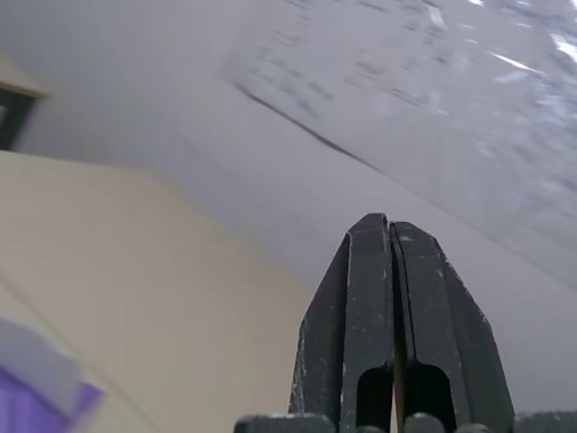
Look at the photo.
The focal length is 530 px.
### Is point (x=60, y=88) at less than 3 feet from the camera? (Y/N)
N

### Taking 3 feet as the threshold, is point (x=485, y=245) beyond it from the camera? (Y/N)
Y

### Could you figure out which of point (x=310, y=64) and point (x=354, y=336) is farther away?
point (x=310, y=64)

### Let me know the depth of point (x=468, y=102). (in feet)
4.3

